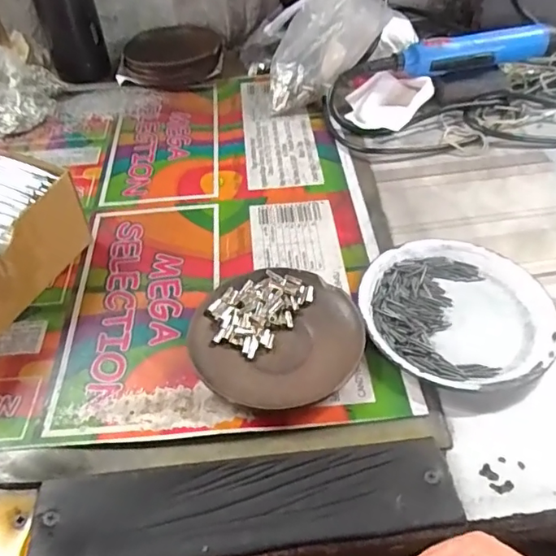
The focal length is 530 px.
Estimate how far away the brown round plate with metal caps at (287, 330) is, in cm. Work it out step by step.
Edge pixels: (187, 338), (365, 338)
True size ~ 12.2 cm
Size in the image = 365 - 187 = 178 px
Distance from the camera = focal length * true size / size in the image = 530 * 12.2 / 178 = 36.3 cm
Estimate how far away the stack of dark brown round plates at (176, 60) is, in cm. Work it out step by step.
Edge pixels: (120, 58), (223, 58)
True size ~ 12.5 cm
Size in the image = 223 - 120 = 103 px
Distance from the camera = focal length * true size / size in the image = 530 * 12.5 / 103 = 64.3 cm
